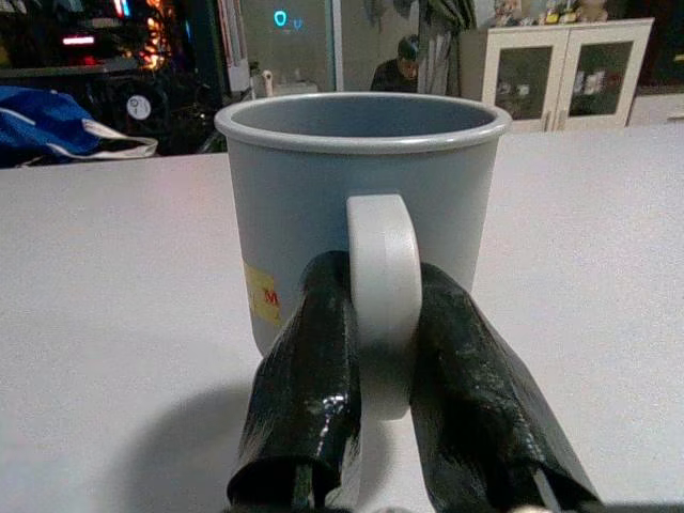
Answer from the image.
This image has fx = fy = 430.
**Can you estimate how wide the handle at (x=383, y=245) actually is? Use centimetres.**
1.1 cm

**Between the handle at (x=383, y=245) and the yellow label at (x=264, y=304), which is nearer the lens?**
the handle

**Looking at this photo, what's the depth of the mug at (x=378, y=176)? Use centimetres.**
9.5 cm

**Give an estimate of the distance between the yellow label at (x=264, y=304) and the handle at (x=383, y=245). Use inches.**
2.8 in

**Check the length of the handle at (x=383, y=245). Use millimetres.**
44 mm

